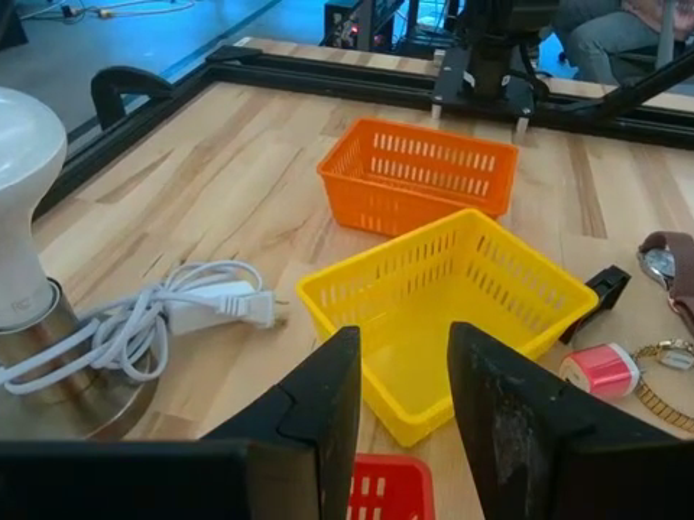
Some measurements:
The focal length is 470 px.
In image coordinates, the orange tray near <417, 176> lies on the following side of the gripper: right.
Which way the pink block near <606, 370> moves to reach the orange tray near <417, 176>, left or right in the image: left.
The correct sideways move for the gripper to line up with the brown strap near <690, 289> is to the right.
The side of the image the pink block near <606, 370> must move toward to reach the yellow tray near <443, 312> is the left.
Carrying the brown strap near <690, 289> to the red tray near <385, 488> means a horizontal move to the left in the frame.
depth from camera, the pink block near <606, 370> vs the orange tray near <417, 176>: closer
Relative to the red tray near <385, 488>, the orange tray near <417, 176> in camera depth is farther.
Sliding the pink block near <606, 370> over to the orange tray near <417, 176> would move it in the image in this vertical direction: up.
